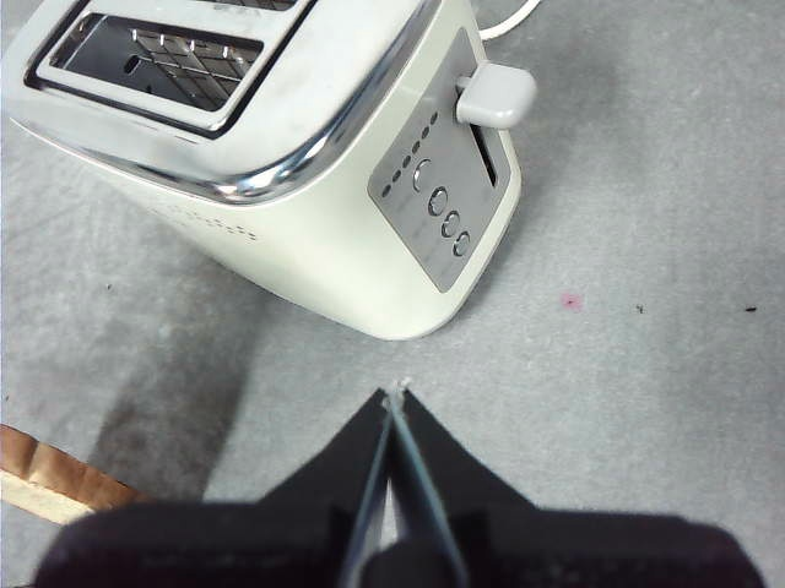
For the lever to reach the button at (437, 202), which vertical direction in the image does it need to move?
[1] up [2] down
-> 2
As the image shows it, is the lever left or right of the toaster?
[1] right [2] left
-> 1
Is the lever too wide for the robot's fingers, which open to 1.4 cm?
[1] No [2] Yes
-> 2
